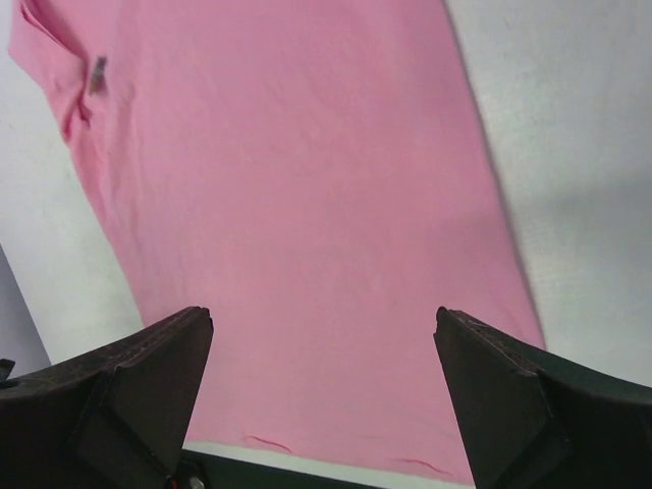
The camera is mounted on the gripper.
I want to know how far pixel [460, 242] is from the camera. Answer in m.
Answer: 0.291 meters.
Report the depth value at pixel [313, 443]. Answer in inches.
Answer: 17.1 inches.
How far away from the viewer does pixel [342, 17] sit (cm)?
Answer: 28.7 centimeters.
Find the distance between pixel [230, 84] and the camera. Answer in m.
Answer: 0.353 meters.
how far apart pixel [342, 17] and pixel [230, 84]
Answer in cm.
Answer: 11.8 centimeters.
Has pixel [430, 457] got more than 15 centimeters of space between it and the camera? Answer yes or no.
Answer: Yes.
